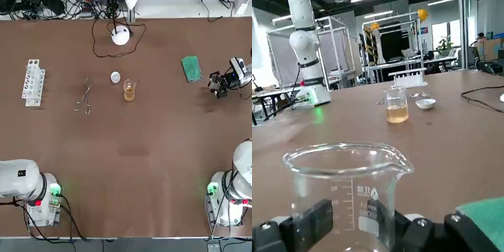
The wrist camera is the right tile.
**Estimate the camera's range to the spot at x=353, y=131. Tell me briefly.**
Roughly 61.3 cm from the viewpoint.

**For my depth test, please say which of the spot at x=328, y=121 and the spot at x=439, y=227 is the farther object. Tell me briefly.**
It's the spot at x=328, y=121.

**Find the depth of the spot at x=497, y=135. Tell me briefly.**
44.7 cm.

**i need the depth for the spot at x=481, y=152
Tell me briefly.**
Close to 38.9 cm.

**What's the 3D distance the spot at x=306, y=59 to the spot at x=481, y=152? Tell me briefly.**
It's about 95.8 cm.

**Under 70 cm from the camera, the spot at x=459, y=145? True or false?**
True.

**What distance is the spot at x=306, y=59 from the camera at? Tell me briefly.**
104.8 cm from the camera.

